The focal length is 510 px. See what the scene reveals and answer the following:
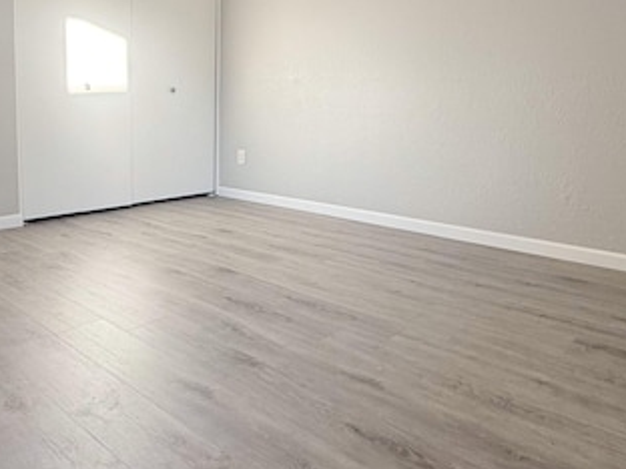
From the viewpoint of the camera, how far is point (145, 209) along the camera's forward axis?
12.8ft

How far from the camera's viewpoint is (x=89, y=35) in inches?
129

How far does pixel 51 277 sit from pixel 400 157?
2.30 meters

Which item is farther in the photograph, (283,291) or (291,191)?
(291,191)

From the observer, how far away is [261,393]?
153 centimetres

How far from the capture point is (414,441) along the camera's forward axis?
1402mm

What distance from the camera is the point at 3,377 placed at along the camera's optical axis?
147 centimetres

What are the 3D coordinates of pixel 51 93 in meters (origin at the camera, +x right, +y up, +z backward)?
(-1.80, 0.97, -3.14)

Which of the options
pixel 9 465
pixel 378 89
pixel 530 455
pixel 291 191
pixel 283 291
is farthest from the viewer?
pixel 291 191

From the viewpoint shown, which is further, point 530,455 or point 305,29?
point 305,29

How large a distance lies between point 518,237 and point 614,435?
70.1 inches

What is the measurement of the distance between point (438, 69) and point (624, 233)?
4.34ft

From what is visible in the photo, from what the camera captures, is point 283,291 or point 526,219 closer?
point 283,291

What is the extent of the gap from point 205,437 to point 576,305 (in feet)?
5.72

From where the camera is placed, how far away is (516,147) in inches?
121

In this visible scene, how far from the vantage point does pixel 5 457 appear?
3.83 ft

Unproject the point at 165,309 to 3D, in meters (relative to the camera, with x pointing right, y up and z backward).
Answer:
(-0.61, -0.29, -2.05)

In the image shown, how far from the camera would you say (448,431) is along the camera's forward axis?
1456 mm

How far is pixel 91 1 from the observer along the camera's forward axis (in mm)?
3222

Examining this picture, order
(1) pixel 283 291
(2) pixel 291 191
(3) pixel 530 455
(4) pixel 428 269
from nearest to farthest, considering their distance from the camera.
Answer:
(3) pixel 530 455
(1) pixel 283 291
(4) pixel 428 269
(2) pixel 291 191

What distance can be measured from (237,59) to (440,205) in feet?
6.96

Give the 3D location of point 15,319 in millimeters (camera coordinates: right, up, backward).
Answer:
(-1135, -317, -1838)

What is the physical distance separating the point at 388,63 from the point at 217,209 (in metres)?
1.71
